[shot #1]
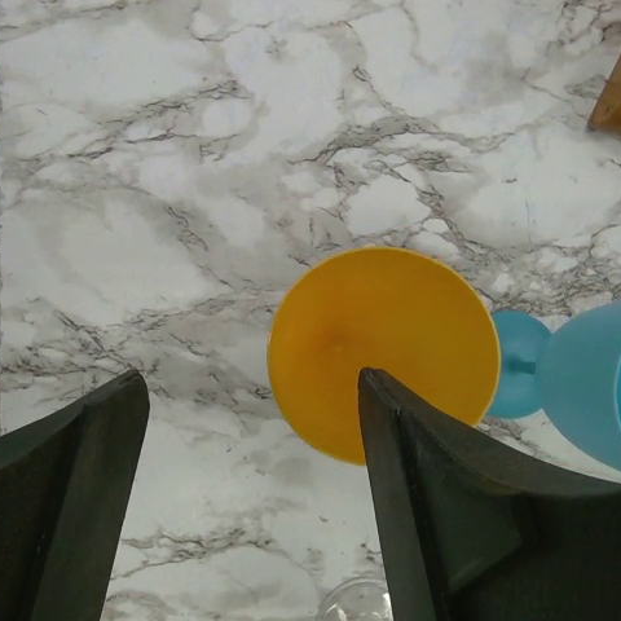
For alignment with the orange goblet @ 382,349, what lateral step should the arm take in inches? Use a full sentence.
The lateral move that lines the hand up with the orange goblet @ 382,349 is 2.6 inches to the right.
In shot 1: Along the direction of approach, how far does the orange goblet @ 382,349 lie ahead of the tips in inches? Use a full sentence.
The forward offset of the orange goblet @ 382,349 from the gripper's fingertips along the gripper's axis is 3.2 inches.
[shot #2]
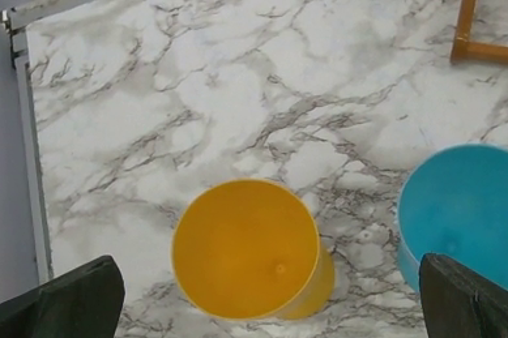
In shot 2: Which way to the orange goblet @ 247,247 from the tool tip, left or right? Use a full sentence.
Measured against the claw, the orange goblet @ 247,247 lies left.
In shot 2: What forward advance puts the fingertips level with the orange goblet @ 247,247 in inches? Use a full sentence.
The forward distance from the fingertips along the tool axis to the orange goblet @ 247,247 is 5.0 inches.
